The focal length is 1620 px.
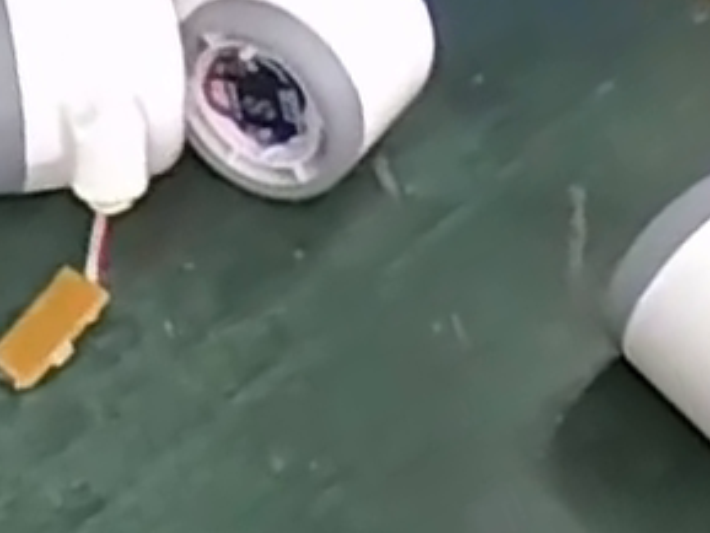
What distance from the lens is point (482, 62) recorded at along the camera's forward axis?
19.43 inches

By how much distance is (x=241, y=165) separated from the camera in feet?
1.449

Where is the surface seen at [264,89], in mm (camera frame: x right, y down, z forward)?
(-24, -47, 426)

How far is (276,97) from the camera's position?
425 mm

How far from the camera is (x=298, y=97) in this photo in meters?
0.421

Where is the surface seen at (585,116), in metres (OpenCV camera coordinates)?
(0.068, -0.044, 0.484)

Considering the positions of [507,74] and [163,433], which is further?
[507,74]

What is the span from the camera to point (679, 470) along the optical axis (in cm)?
39.9

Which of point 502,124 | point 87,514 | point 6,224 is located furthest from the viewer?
point 502,124

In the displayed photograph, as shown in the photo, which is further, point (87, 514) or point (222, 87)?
point (222, 87)

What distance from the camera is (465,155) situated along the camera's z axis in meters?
0.466

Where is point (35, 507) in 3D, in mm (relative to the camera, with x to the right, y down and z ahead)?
(-74, 56, 373)

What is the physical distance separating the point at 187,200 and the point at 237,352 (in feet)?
0.169

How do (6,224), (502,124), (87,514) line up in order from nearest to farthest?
(87,514) < (6,224) < (502,124)

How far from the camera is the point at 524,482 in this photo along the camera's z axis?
1.283ft

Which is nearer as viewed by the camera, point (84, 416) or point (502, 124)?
point (84, 416)

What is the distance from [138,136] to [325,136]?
0.052 metres

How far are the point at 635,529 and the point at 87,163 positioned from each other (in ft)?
0.514

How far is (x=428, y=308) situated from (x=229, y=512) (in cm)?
8.5

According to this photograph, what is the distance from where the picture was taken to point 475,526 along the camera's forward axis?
0.381m

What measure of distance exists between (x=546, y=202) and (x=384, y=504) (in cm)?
11.7

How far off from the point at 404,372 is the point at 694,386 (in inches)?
2.82

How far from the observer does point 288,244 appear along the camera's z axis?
43.8 cm
